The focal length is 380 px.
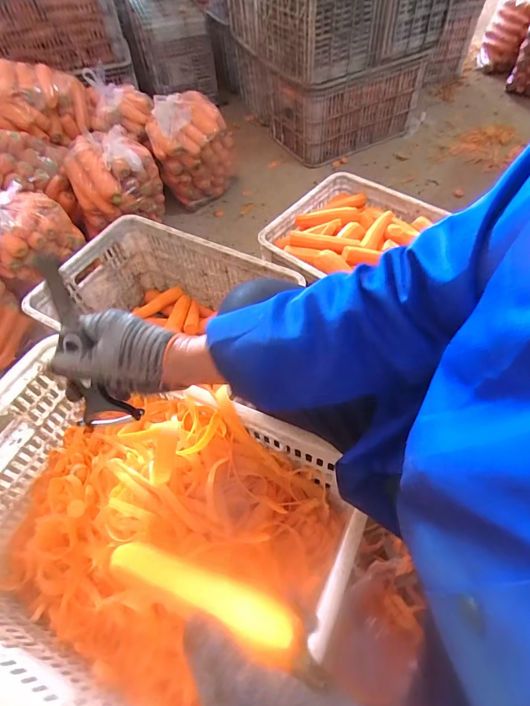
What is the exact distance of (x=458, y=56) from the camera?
1757 mm

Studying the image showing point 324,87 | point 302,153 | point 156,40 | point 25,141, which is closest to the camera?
point 25,141

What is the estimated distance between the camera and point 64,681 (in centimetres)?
50.4

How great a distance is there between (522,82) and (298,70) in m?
0.98

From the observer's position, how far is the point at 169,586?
0.991 ft

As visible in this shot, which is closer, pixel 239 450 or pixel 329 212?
pixel 239 450

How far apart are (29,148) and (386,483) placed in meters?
1.38

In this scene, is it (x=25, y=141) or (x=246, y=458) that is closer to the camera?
(x=246, y=458)

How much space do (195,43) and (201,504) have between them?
192.2 centimetres

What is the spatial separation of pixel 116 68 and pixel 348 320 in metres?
2.12

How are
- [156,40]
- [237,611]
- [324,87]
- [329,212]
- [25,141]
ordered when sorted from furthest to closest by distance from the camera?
[156,40]
[324,87]
[25,141]
[329,212]
[237,611]

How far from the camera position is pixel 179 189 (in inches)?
53.66

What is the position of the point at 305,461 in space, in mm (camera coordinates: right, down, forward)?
(64, 170, 605)

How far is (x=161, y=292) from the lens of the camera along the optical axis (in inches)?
43.35

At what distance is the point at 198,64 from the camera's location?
1.78 meters

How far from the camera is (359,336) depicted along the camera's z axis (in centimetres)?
34.1

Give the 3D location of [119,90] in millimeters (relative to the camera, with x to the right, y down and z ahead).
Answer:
(-520, -936, 1371)

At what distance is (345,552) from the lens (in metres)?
0.46

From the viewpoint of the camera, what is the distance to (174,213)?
1431mm

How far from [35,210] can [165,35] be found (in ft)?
4.17

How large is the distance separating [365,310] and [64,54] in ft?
7.14

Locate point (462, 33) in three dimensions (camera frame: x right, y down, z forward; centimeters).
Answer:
(85.0, -137.6, 165.1)

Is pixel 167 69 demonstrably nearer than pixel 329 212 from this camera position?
No
